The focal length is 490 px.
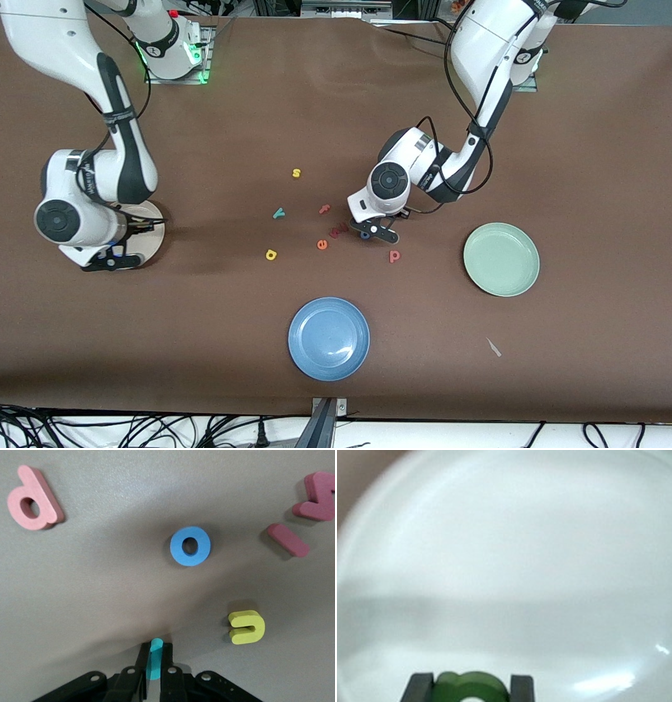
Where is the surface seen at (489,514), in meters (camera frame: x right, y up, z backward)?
(-0.006, 0.025, -0.198)

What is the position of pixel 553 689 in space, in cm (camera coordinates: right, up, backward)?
(2.4, -5.5, -24.8)

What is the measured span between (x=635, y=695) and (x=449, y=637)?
99 millimetres

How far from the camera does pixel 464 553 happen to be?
0.205m

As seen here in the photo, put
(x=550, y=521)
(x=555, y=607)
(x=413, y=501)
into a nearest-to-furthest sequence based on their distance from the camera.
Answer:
(x=413, y=501)
(x=550, y=521)
(x=555, y=607)

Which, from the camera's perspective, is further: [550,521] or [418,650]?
[418,650]

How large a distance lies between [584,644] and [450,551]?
0.080m

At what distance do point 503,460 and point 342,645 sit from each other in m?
0.098

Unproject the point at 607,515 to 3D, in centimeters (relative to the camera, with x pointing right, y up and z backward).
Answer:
(4.3, 2.5, -20.4)

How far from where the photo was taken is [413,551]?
0.650ft

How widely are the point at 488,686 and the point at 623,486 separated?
99mm

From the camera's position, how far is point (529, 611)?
0.224 meters

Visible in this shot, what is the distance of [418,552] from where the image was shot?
0.199 metres

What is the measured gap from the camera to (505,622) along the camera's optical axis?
0.225m

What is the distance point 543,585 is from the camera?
0.218 metres

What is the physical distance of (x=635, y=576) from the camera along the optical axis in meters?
0.220

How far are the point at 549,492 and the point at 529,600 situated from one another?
0.051 metres

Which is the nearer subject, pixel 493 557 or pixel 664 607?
pixel 493 557

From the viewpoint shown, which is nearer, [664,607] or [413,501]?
[413,501]

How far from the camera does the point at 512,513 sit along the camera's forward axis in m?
0.199

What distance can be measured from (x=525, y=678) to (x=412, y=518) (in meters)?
0.074

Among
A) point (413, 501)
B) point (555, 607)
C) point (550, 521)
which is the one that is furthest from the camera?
point (555, 607)

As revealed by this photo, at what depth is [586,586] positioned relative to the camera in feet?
0.724
